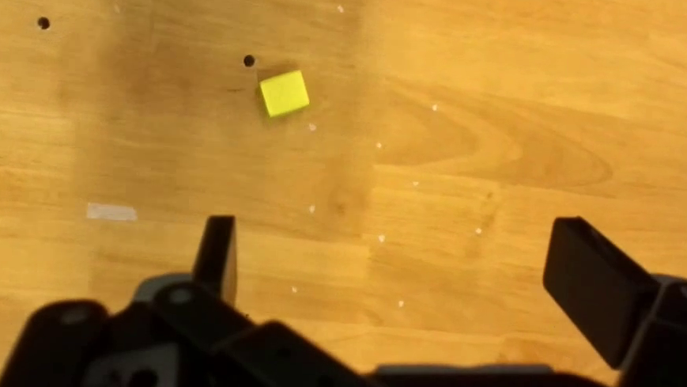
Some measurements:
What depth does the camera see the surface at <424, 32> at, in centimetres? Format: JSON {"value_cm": 50.2}
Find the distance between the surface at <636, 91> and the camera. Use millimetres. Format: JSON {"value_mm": 565}
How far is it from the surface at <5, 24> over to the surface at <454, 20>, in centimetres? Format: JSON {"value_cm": 36.2}
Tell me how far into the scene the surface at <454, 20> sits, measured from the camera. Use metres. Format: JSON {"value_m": 0.505}
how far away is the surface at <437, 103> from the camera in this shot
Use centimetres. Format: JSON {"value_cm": 52.1}
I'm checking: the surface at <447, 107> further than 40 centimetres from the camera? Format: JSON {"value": true}
